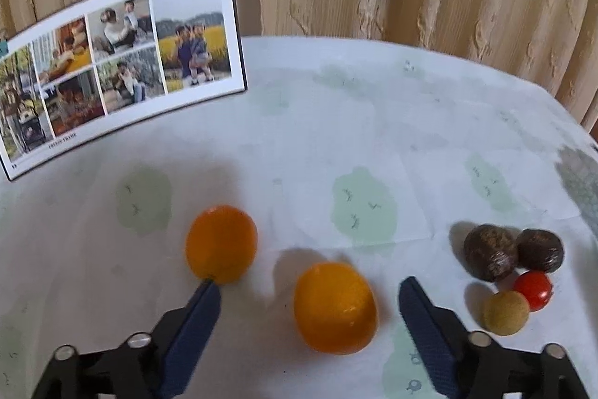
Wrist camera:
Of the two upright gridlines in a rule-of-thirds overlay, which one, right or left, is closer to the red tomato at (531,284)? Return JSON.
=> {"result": "right"}
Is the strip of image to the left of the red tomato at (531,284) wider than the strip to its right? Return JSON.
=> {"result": "yes"}
